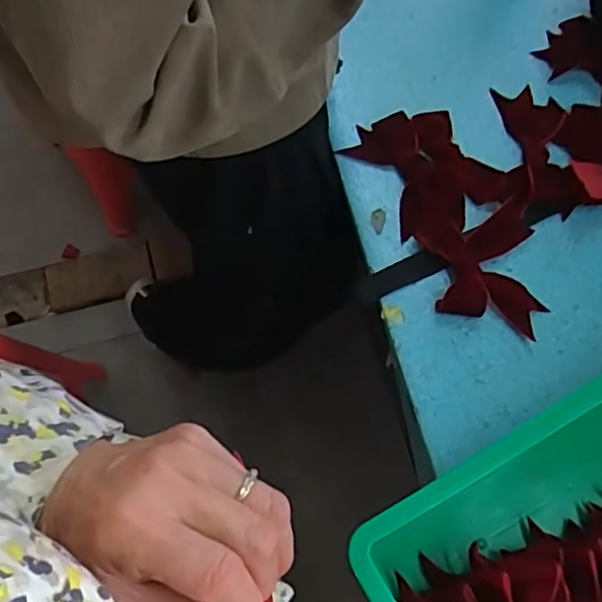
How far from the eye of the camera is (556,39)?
707 millimetres

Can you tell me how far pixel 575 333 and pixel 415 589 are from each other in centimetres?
26.7

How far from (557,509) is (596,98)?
0.430 m

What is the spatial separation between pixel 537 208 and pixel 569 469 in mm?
249

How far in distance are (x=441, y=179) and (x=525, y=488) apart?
29.8 centimetres

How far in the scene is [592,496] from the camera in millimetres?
504

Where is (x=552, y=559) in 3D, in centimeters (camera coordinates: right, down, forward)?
(18.4, 18.9, 46.0)

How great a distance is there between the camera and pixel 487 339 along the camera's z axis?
567 mm

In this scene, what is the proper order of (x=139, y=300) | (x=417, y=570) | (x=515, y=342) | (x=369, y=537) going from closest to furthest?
(x=369, y=537) < (x=417, y=570) < (x=515, y=342) < (x=139, y=300)

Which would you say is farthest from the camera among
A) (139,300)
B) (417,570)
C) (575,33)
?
(139,300)

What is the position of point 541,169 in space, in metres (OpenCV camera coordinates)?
(0.240, -0.132, 0.630)

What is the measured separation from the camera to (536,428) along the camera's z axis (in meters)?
0.457

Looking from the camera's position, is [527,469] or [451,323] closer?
[527,469]

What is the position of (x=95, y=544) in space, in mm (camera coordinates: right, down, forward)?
(-74, 88, 227)

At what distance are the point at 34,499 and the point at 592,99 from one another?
0.655 metres

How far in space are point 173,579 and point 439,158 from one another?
0.514 m

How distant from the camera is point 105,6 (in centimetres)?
29.8

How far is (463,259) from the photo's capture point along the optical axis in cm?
59.1

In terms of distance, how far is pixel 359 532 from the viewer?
431 mm

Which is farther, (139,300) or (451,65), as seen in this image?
(139,300)

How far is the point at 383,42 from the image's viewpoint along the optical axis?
69.1 cm

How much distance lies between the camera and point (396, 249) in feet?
1.977

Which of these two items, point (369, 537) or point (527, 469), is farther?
point (527, 469)
